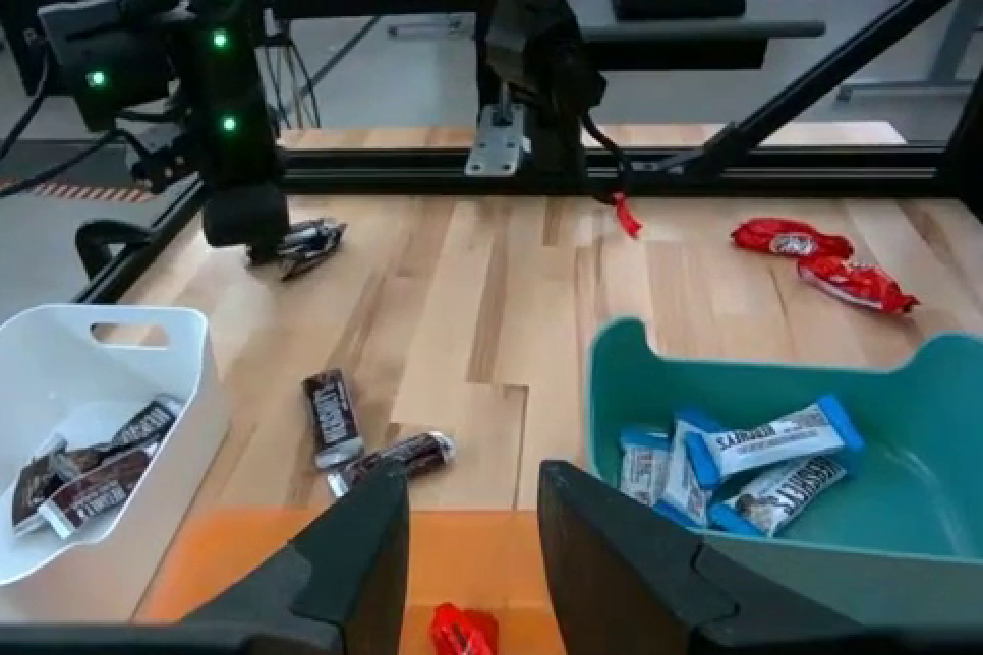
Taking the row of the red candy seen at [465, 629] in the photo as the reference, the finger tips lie above it.
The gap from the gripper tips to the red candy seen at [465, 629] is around 21.0 cm.
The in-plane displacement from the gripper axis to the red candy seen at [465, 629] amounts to 1.2 cm right and 15.4 cm down.
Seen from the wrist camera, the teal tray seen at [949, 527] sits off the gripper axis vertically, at 13.1 cm down.
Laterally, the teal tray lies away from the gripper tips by 25.9 cm right.
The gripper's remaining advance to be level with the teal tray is 18.7 cm.
